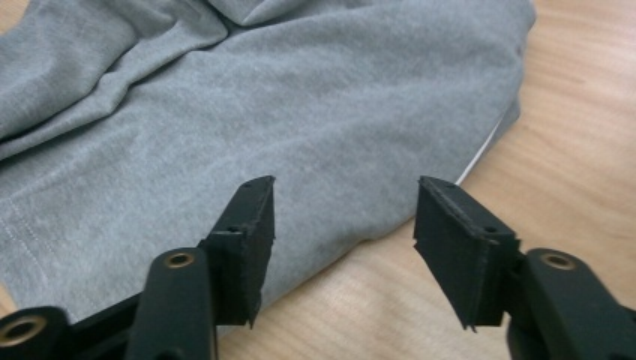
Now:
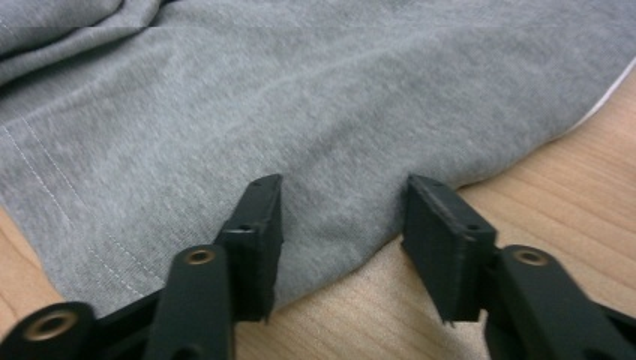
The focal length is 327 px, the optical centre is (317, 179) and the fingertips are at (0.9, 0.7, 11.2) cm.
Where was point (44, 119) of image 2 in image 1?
[26, 197]
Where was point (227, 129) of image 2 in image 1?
[178, 203]
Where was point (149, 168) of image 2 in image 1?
[113, 237]
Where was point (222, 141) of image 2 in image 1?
[173, 214]
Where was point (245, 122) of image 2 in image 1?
[194, 196]
